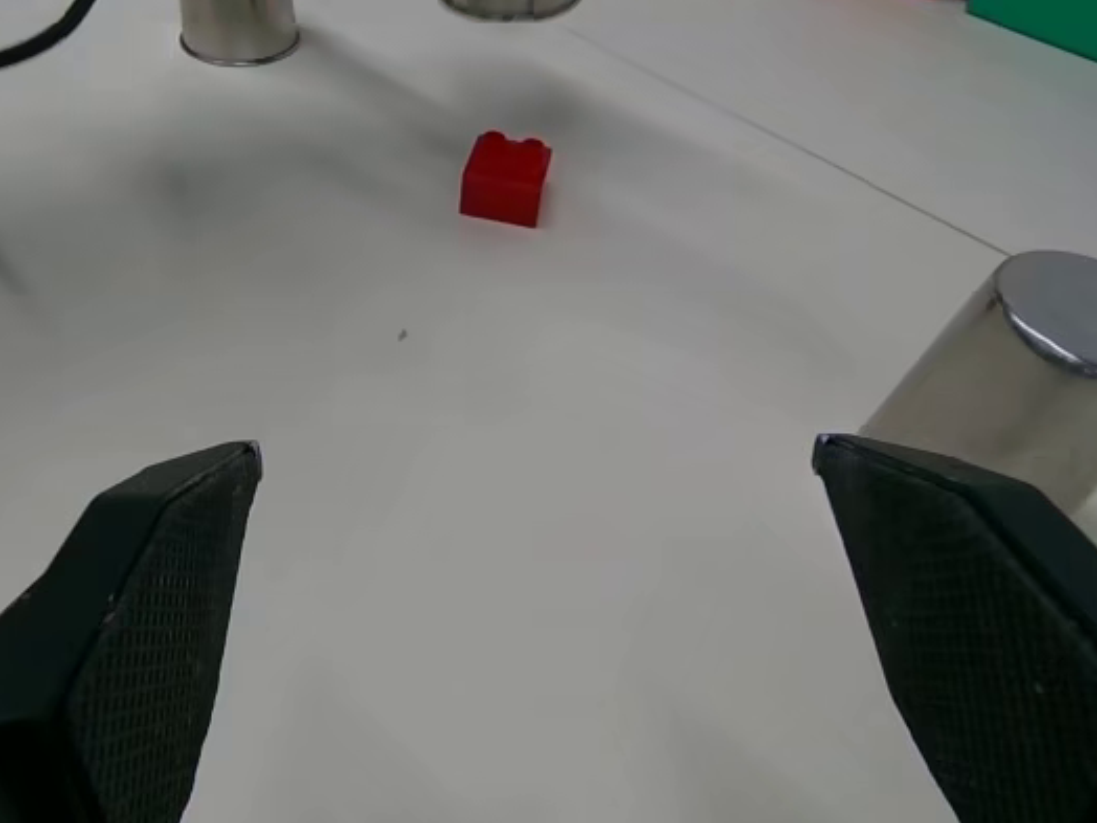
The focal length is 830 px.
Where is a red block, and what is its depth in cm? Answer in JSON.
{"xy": [507, 179], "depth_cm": 31.4}
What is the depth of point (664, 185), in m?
0.351
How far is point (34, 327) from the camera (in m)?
0.266
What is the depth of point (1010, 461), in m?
0.195
